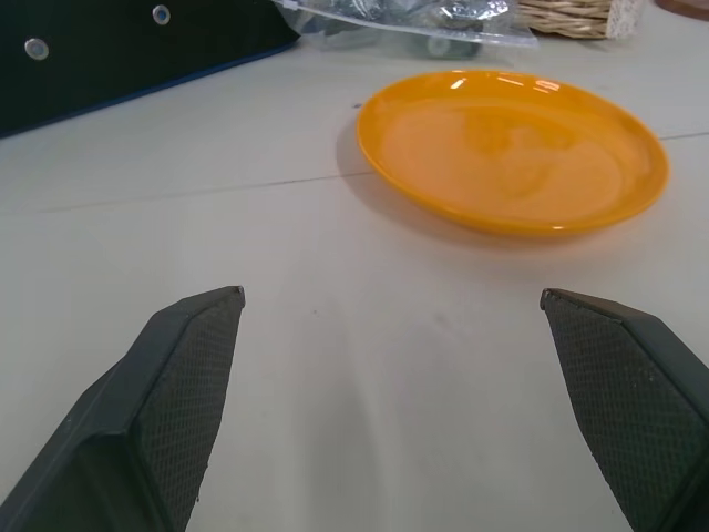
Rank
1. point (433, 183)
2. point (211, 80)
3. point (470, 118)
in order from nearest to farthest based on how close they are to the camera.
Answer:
1. point (433, 183)
2. point (470, 118)
3. point (211, 80)

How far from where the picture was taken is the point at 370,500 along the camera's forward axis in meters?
0.141

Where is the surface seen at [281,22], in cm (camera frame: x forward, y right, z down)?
(39.3, -6.6, -22.3)

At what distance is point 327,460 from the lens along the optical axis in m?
0.151

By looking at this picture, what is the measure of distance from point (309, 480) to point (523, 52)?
42.0cm

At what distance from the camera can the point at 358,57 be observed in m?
0.406

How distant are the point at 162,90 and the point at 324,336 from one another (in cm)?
28.7

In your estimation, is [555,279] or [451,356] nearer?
[451,356]

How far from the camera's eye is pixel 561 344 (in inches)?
3.76

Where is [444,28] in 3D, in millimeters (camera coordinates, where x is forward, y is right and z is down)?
(385, 80, -213)

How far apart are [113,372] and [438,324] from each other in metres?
0.147

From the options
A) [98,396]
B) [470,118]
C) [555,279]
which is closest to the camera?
[98,396]

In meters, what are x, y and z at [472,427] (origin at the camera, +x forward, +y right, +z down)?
(0.156, 0.042, 0.057)

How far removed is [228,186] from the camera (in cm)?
26.4

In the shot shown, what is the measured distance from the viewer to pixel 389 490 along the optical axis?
0.144m

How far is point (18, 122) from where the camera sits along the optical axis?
0.967 feet

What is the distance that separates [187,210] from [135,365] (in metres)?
0.199

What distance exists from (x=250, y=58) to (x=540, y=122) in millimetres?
254

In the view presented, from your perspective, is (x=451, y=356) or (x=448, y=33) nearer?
(x=451, y=356)

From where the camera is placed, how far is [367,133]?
0.278m

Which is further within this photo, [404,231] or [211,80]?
[211,80]

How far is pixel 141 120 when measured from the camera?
32.7 centimetres

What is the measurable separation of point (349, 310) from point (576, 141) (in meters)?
0.210
